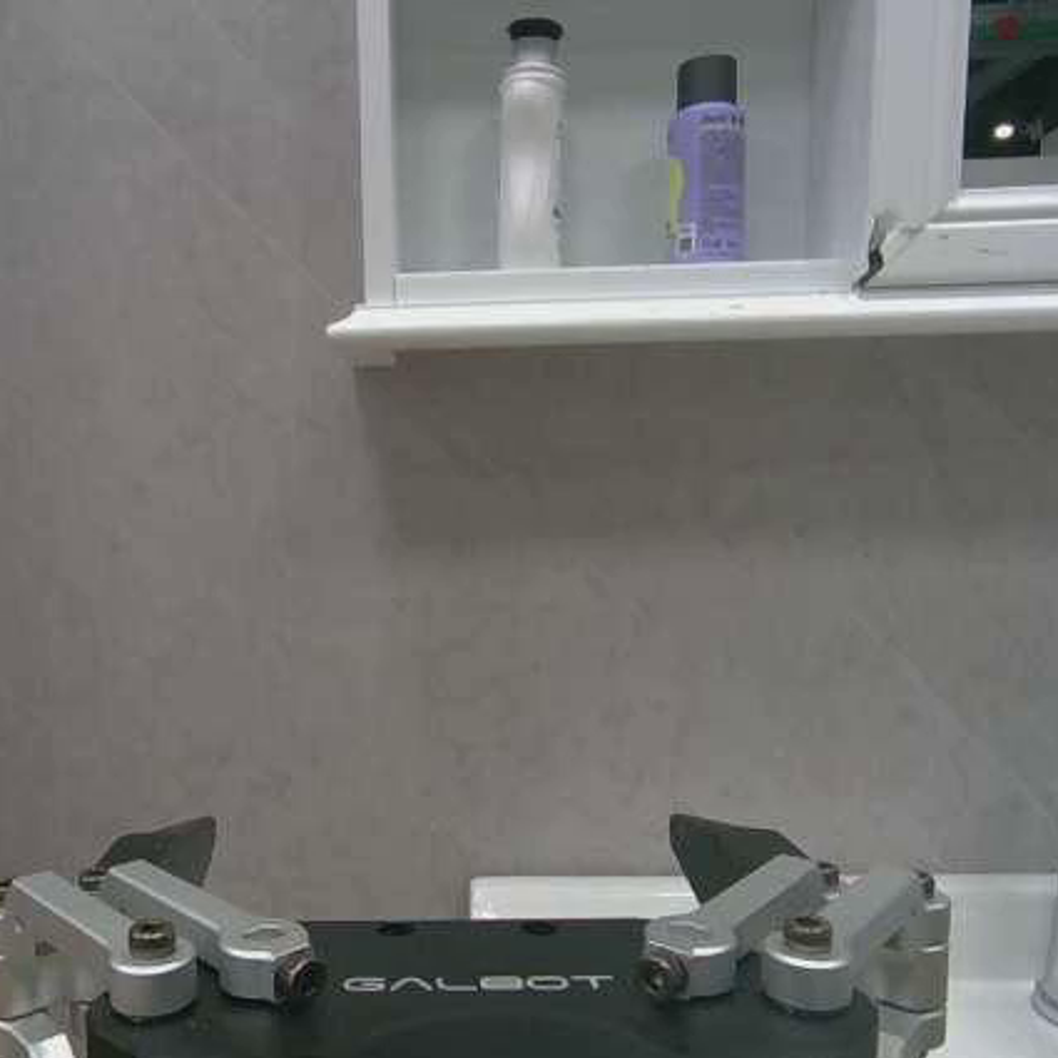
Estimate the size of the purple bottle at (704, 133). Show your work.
Real size ≈ 11.7 cm
Edges: (703, 58), (707, 260)
Size in the image = √((707 - 703)² + (260 - 58)²) = 202 px
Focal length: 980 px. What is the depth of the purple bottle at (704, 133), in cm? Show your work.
Distance from the camera = focal length · real size / size in the image = 980 · 11.7 / 202 = 56.8 cm
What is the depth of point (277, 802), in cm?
72.0
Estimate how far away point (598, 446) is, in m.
0.664
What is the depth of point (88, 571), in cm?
70.3
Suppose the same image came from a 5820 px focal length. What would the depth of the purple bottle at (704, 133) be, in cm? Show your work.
Distance from the camera = focal length · real size / size in the image = 5820 · 11.7 / 202 = 337.1 cm
